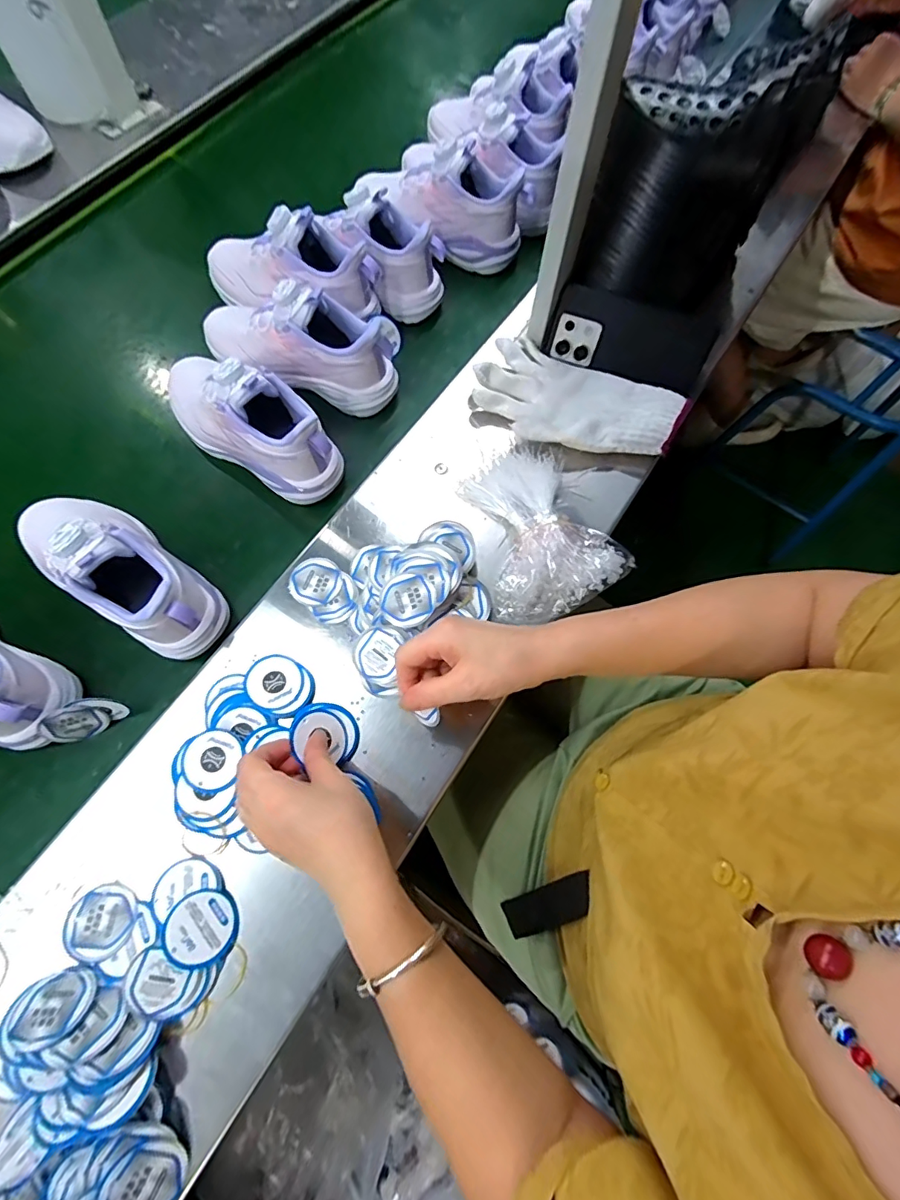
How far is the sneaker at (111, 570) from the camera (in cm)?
44.4
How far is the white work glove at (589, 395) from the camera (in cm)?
51.8
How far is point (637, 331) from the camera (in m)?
0.534
